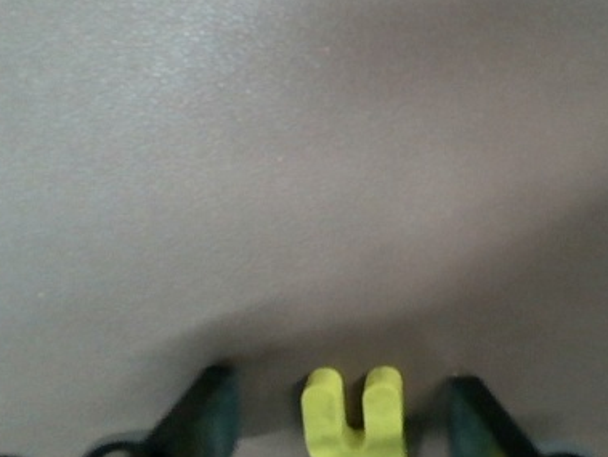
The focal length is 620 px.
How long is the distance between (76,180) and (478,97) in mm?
92

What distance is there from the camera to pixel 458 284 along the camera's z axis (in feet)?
0.455

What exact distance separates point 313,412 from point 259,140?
0.063 meters

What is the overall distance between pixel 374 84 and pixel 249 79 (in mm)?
27

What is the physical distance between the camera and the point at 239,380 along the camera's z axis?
0.517 ft

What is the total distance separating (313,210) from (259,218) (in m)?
0.013

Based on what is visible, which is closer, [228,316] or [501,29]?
[501,29]

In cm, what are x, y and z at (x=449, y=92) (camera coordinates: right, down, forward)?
(3.0, -2.8, 12.5)

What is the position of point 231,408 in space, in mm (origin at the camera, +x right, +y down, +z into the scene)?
(-17, 44, 161)

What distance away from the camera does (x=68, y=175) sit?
149 millimetres

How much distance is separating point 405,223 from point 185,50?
6.0cm

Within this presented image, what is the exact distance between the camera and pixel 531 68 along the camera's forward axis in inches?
4.73

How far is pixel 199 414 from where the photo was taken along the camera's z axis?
5.59 inches

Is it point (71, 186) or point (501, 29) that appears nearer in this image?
point (501, 29)

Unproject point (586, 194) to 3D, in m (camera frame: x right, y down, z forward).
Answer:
(0.060, -0.007, 0.126)

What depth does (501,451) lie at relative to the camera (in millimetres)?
117

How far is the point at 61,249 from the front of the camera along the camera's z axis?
0.509 feet

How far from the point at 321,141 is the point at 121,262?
2.22 inches

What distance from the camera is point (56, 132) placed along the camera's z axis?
0.146m

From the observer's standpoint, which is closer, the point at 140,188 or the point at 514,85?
the point at 514,85

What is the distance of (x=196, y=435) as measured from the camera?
0.460 feet
